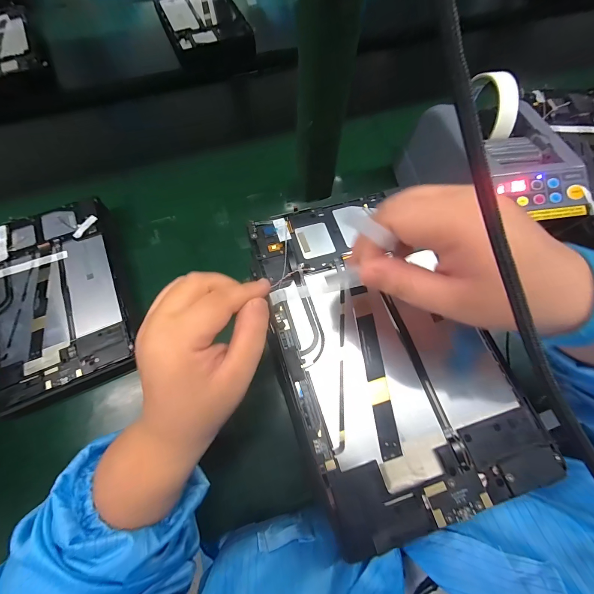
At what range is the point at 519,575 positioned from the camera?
154mm

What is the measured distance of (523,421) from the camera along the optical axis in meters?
0.189

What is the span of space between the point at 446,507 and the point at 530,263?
0.146 m

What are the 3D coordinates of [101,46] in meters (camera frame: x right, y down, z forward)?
(-0.593, -0.762, 0.889)

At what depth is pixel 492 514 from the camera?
0.630 ft

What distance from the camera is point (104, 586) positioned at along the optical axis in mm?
174

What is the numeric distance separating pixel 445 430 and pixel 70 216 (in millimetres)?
483

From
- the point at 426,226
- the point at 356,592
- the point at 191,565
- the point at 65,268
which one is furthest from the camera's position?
the point at 65,268

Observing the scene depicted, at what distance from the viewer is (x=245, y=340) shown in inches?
6.92

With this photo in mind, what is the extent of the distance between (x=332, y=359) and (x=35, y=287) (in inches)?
14.48

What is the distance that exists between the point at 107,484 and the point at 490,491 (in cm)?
23.7

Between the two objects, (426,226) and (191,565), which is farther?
(191,565)

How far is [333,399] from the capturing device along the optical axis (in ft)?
0.639

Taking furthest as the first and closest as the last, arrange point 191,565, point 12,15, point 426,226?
1. point 12,15
2. point 191,565
3. point 426,226

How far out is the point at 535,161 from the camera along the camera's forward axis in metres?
0.300

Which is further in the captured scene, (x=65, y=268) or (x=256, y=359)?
(x=65, y=268)

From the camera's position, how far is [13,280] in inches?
13.77

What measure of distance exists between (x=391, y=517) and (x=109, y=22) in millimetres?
1353

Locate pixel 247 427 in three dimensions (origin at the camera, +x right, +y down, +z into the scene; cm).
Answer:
(-5.2, 13.9, 31.1)

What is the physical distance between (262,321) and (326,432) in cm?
8.2

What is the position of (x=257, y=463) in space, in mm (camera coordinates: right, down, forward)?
(-40, 171, 301)

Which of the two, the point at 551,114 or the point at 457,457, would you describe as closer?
the point at 457,457

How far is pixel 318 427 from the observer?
18.6cm
